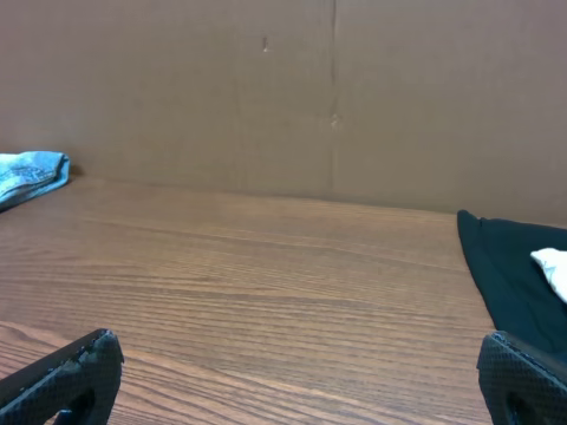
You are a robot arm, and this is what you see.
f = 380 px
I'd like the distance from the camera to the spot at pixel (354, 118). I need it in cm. 57.7 centimeters
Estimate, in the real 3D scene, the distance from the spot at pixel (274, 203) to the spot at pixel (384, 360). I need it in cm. 35.7 centimeters
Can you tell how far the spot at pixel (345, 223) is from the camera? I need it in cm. 56.9 centimeters
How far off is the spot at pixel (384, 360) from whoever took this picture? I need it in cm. 33.1 centimeters
